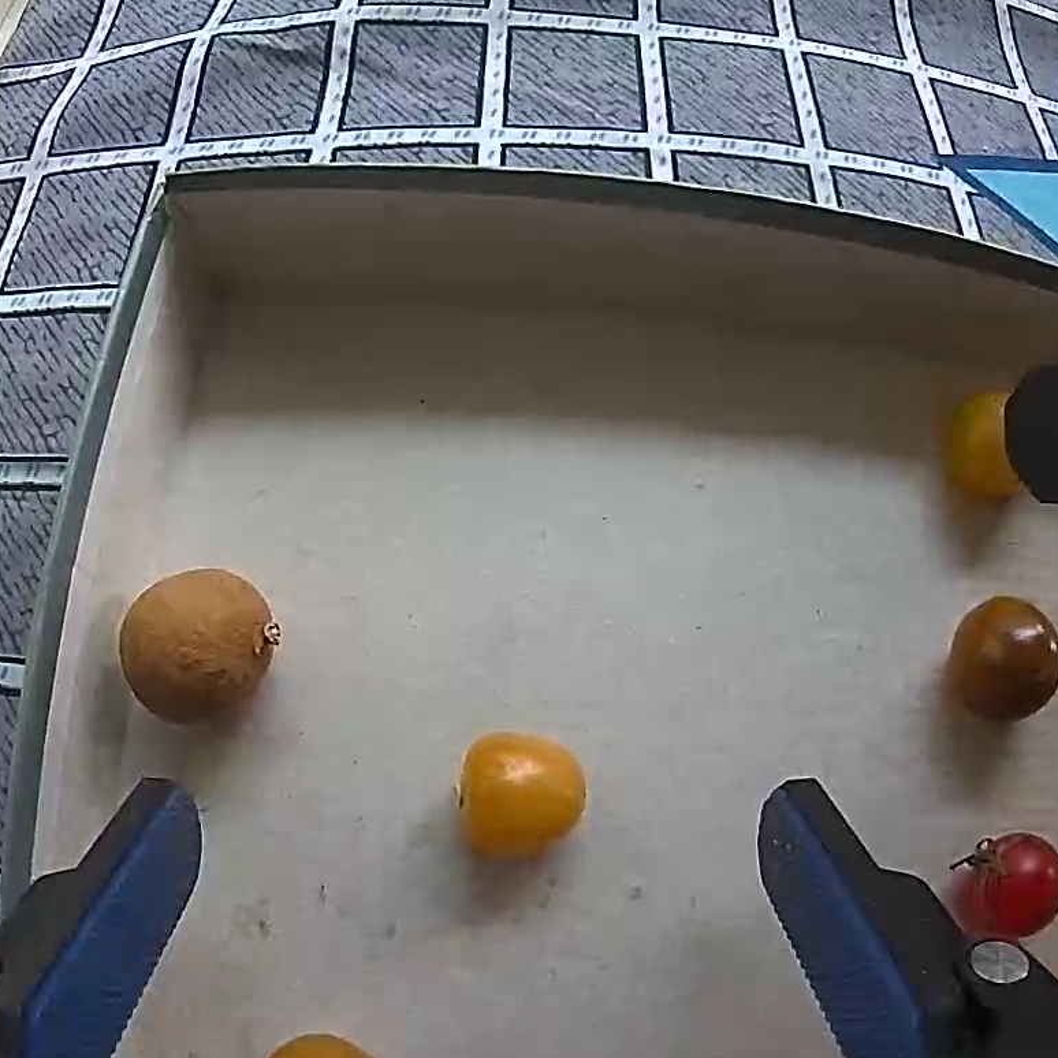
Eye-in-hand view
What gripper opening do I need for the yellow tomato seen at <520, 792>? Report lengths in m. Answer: 0.020 metres
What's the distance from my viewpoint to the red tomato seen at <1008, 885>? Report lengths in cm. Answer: 11.6 centimetres
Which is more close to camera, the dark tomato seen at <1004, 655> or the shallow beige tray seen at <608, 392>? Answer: the dark tomato
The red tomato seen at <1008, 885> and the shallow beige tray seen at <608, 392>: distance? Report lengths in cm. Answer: 11.7 centimetres
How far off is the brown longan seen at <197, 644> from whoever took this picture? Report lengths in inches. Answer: 4.9 inches
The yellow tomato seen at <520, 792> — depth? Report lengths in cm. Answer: 12.3 centimetres
